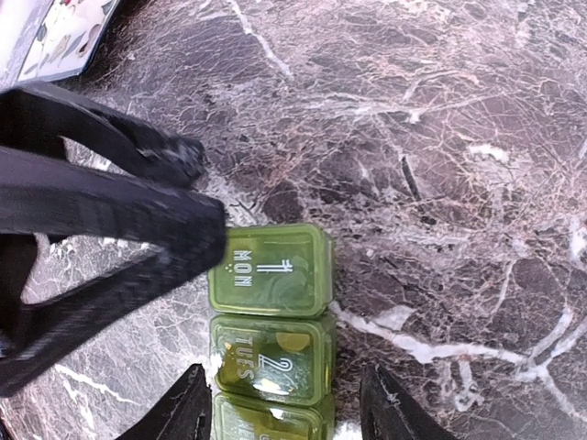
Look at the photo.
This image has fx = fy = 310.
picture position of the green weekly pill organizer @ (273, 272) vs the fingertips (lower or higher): higher
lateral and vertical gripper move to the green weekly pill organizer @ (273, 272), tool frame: 4 millimetres left / 33 millimetres up
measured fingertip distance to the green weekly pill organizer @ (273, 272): 36 millimetres
